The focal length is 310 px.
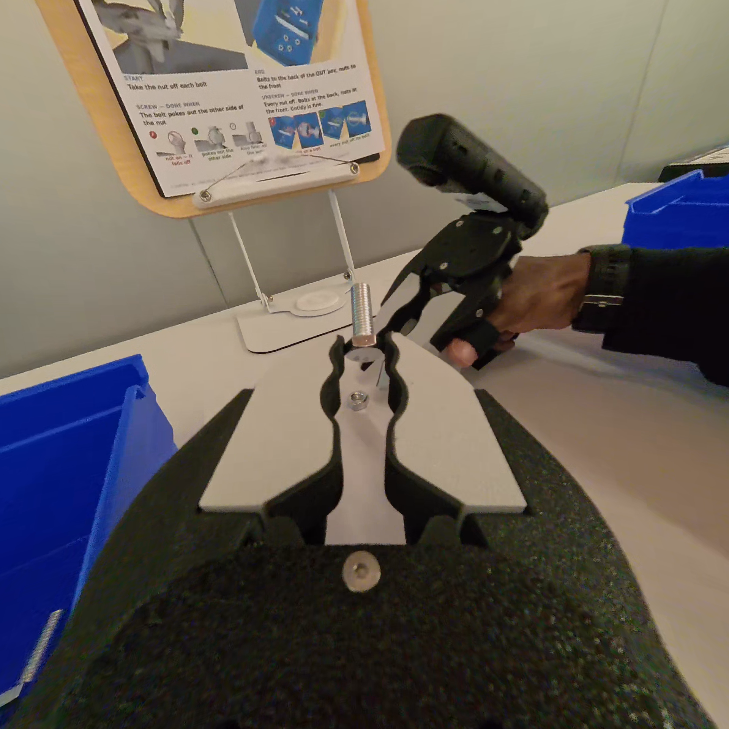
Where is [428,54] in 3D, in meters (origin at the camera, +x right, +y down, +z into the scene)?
(0.101, -0.487, 0.481)

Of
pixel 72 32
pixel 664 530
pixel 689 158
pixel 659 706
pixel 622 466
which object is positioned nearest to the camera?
pixel 659 706

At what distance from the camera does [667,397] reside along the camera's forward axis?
225 mm

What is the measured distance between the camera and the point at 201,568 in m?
0.051

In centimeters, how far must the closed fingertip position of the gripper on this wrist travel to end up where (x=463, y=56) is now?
64.1

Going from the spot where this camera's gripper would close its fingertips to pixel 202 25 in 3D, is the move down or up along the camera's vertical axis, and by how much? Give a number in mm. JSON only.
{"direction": "up", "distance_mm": 339}

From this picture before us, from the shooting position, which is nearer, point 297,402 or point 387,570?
point 387,570

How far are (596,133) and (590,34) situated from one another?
0.647 feet

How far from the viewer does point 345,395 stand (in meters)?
0.275

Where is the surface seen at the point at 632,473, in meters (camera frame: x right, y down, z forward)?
(0.159, 0.065, 0.182)

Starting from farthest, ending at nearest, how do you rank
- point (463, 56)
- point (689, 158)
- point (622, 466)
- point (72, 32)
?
1. point (689, 158)
2. point (463, 56)
3. point (72, 32)
4. point (622, 466)

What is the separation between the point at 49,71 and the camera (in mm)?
315

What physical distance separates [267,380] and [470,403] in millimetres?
64

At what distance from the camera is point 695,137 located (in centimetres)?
94.6

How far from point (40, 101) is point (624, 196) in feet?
3.530

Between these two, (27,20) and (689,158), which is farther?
(689,158)

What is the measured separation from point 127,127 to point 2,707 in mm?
437

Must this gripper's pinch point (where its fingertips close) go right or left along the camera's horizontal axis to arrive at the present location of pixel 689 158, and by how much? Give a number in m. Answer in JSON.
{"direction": "right", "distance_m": 1.041}

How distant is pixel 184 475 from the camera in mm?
69

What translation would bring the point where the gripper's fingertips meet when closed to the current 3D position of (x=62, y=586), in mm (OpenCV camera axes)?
(-167, 133, 26)

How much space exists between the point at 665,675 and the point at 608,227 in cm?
73.7

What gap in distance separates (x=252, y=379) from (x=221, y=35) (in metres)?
0.366

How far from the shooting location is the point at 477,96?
0.551 m

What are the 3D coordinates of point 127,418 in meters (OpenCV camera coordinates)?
(-0.096, 0.022, 0.124)

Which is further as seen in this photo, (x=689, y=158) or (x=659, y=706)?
(x=689, y=158)

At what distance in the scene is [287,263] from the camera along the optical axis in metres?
0.517

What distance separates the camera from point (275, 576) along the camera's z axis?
49mm
